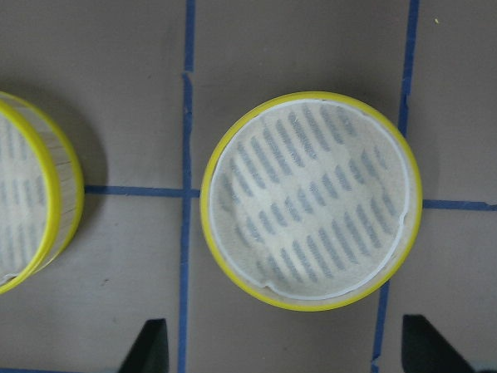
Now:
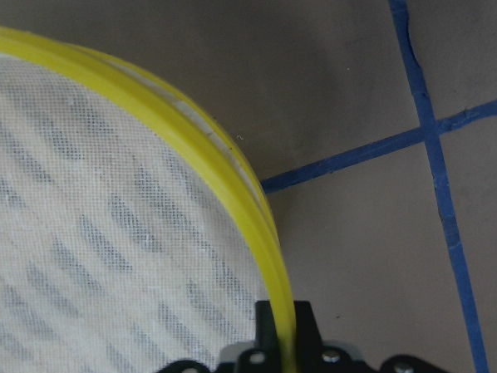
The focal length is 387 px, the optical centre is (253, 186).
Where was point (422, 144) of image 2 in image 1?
[181, 199]
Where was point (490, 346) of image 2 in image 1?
[192, 333]
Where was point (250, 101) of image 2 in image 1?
[96, 141]
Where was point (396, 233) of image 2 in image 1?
[154, 243]
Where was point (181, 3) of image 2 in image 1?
[76, 79]
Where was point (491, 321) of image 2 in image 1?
[196, 317]
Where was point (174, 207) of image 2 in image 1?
[4, 175]
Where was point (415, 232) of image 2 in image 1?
[164, 246]
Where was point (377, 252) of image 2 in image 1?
[140, 250]
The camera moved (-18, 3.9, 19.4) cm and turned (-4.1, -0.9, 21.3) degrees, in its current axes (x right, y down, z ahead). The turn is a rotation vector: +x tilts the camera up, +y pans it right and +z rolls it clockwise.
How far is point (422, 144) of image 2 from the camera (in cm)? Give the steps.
Same point in image 1: (181, 199)
Lens distortion: small
With the camera's turn undone = (181, 199) rotated by (4.1, 0.9, -21.3) degrees = (192, 196)
Parallax in x = 192 - 422 = -230 px
Pixels from centre = 192 - 253 = -61 px
Depth = (focal length * move right - pixels from centre * move ahead) / parallax = (387 * (-18) - (-61) * 19.4) / (-230) = (-6966 - (-1183.4)) / (-230) = -5782.6 / (-230) = 25.1 cm
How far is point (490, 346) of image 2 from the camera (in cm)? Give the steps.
Same point in image 1: (192, 333)
Lens distortion: small
With the camera's turn undone = (192, 333) rotated by (4.1, 0.9, -21.3) degrees = (251, 313)
Parallax in x = 251 - 490 = -239 px
Pixels from centre = 251 - 253 = -2 px
Depth = (focal length * move right - pixels from centre * move ahead) / parallax = (387 * (-18) - (-2) * 19.4) / (-239) = (-6966 - (-38.8)) / (-239) = -6927.2 / (-239) = 29.0 cm
